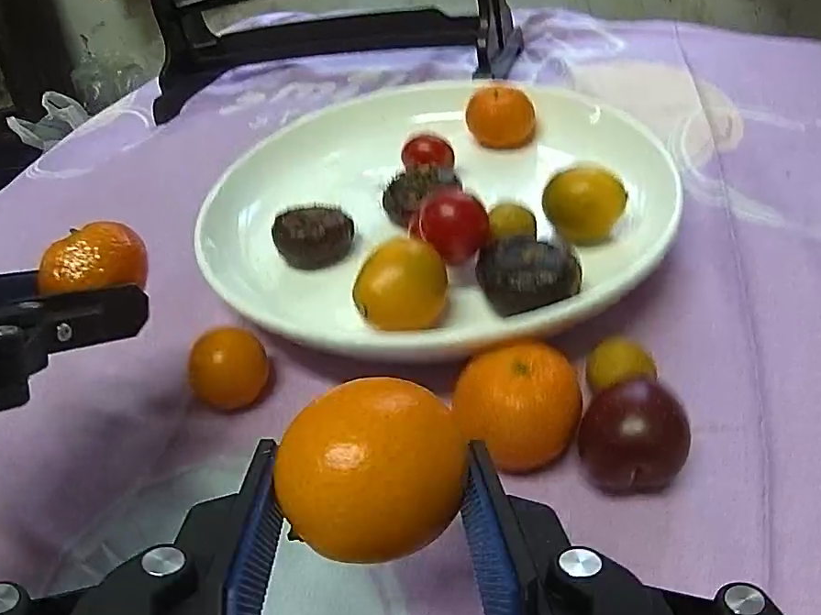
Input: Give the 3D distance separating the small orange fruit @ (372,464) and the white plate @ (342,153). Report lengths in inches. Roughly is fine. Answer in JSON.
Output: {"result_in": 12}
